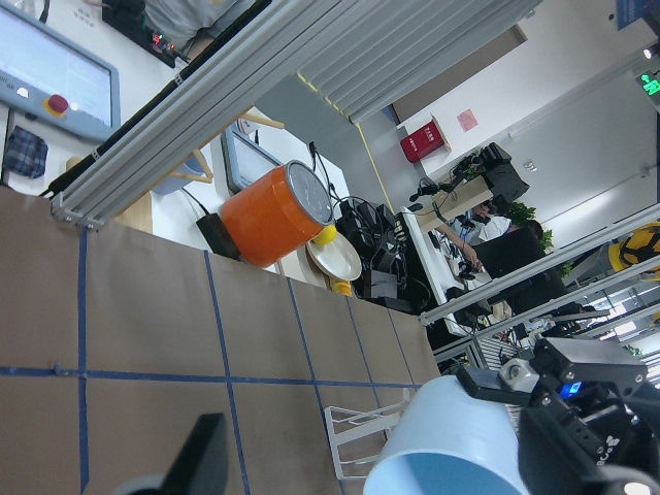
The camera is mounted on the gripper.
1. From this vantage point, how far off is the spot at column 65, row 418, in centimetres?
53.5
2. If you stretched a string from the spot at column 154, row 139 straight to the spot at column 509, row 454, how long would it be, in centimetres?
50.6
3. Estimate the distance from the camera to the spot at column 579, row 345. (in centimetres)
29.6
4. Tell me the distance from the viewpoint to the spot at column 509, row 454. (in centimetres)
24.3
5. As seen in the photo, which lies farther from the camera: the spot at column 554, row 393 or the spot at column 220, row 311?
spot at column 220, row 311
6. Give me the range from the camera to the spot at column 154, row 139. (in centimetres)
57.2
7. Tell me how far into the scene the spot at column 79, row 197 sits, measured from the camera. (in centimetres)
62.1
